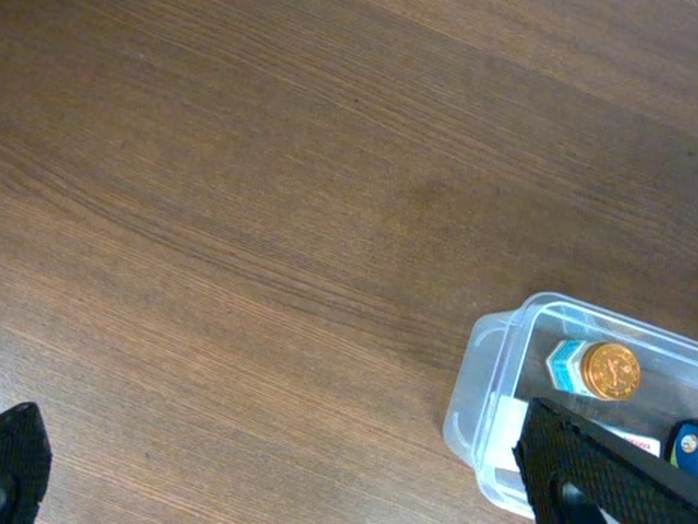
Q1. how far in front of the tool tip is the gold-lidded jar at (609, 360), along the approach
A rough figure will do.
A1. Roughly 202 mm ahead of the tips.

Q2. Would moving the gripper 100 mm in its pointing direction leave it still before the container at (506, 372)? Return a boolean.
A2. True

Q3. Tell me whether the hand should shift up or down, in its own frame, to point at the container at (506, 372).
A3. In the tool frame, pointing straight at the container at (506, 372) requires the gripper to move down.

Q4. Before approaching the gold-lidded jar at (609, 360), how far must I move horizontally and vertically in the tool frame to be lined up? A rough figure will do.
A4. The gripper should go 225 mm to the right and 145 mm down.

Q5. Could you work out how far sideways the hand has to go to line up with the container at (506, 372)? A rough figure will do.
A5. I'd say 133 mm to the right.

